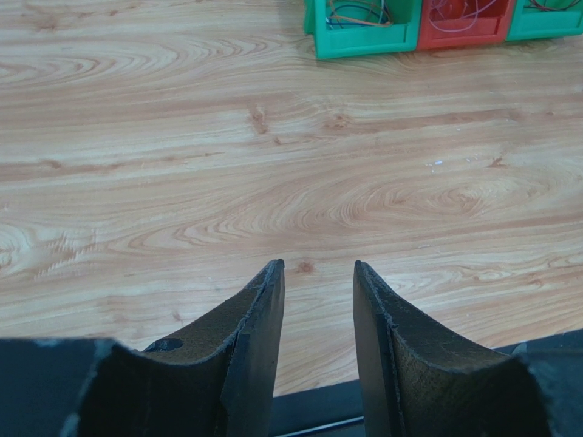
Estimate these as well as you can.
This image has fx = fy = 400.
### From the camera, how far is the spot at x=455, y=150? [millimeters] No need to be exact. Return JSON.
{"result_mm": 452}

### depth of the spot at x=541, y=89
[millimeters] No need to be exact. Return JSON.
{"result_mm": 487}

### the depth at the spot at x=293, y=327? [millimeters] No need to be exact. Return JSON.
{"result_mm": 386}

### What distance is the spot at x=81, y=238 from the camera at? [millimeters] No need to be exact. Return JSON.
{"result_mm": 394}

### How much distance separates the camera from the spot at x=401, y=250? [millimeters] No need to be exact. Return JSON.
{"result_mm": 415}

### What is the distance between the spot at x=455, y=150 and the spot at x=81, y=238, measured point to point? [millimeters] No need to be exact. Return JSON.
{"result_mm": 412}

